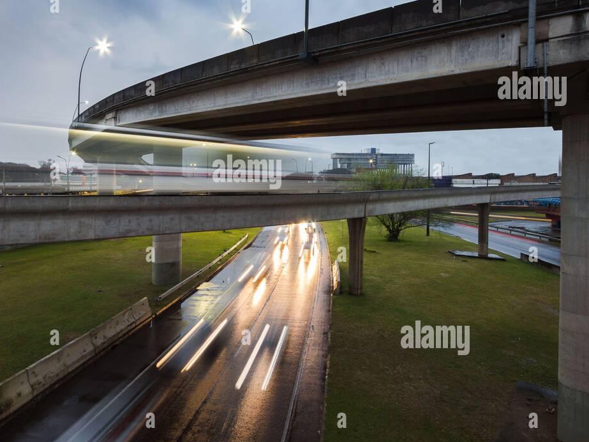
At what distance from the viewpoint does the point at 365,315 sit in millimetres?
17595

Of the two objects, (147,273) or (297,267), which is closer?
(147,273)

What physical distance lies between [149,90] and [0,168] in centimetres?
683

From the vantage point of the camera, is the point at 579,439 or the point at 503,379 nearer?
the point at 579,439

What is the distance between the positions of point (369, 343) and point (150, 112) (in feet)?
45.3

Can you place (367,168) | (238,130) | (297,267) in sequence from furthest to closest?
1. (367,168)
2. (297,267)
3. (238,130)

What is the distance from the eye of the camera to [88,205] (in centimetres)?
923

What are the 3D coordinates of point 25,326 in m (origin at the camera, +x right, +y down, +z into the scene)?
(-11.13, 4.35, 13.37)

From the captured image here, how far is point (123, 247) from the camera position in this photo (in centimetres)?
3174

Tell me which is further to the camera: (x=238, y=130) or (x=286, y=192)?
(x=238, y=130)

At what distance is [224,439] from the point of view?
831 centimetres

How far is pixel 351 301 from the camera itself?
19569mm

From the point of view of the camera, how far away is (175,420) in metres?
8.86

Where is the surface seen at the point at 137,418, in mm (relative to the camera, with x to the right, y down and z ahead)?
(-4057, 5029, 8801)

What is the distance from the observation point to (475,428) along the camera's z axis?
31.7 ft

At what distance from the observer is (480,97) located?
11.2 m

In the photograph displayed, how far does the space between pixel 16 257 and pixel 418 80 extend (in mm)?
32171

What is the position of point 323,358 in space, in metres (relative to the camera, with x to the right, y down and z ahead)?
(0.93, 4.81, 12.92)

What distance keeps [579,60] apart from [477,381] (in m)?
9.33

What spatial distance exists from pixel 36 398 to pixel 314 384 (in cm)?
791

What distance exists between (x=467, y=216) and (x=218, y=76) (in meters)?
77.3

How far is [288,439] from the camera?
8516mm

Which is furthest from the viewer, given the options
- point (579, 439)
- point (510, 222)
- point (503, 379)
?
point (510, 222)
